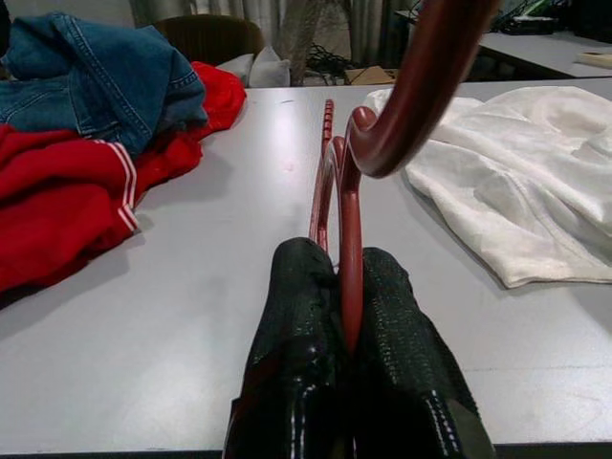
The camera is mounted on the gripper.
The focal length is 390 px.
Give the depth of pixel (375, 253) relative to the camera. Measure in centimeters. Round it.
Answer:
about 8 cm
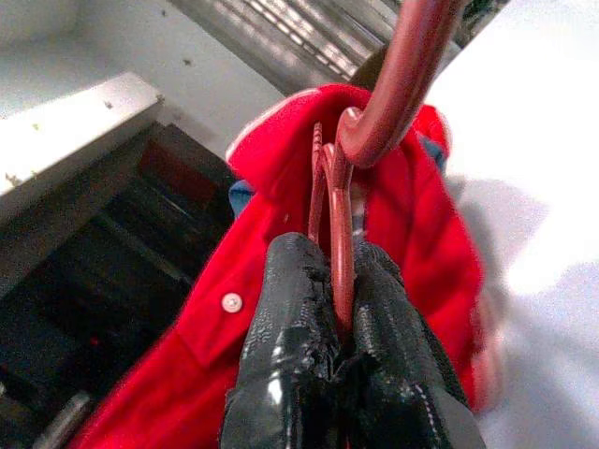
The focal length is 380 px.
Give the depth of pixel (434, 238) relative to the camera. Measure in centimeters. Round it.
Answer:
about 23 cm
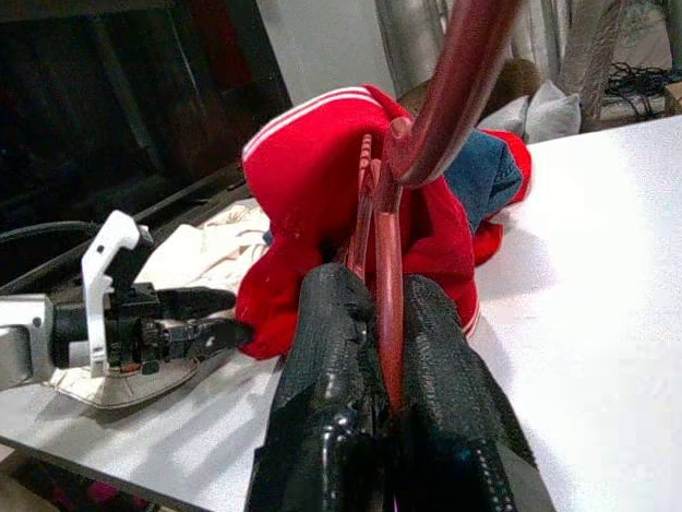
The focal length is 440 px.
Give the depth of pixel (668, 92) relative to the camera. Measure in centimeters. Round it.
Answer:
about 111 cm
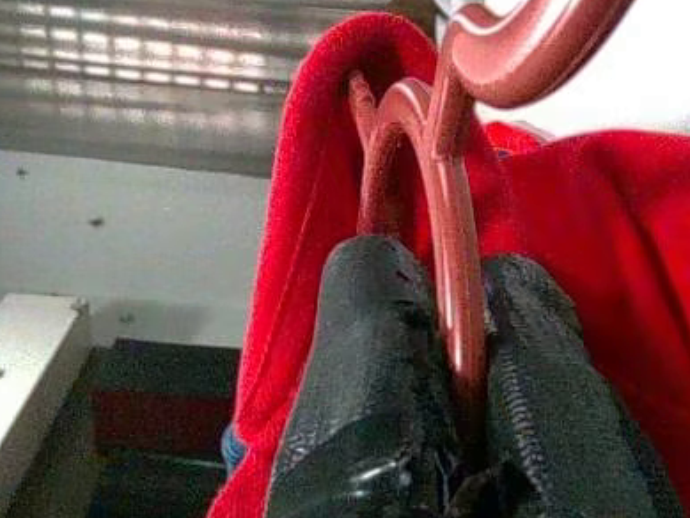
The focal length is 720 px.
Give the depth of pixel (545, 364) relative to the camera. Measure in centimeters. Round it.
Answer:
about 7 cm
